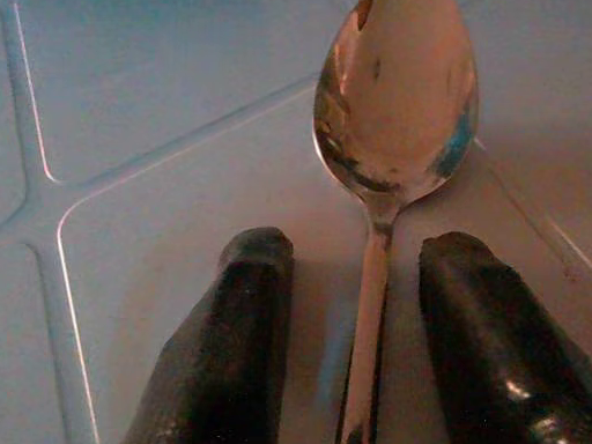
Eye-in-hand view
How far does the spot at pixel (x=431, y=164) sit from the spot at pixel (x=30, y=179) (meters)? 0.105 m.
camera-to-spot at pixel (x=30, y=179) minus camera-to-spot at pixel (x=310, y=359) (meters)? 0.032 m.
What distance is the spot at pixel (x=50, y=236) from the camera at (meters)? 0.115 m.
What's the as-the-crow-flies distance from the spot at pixel (x=34, y=197) to the spot at pixel (x=310, y=359) (meters)? 0.084 m.
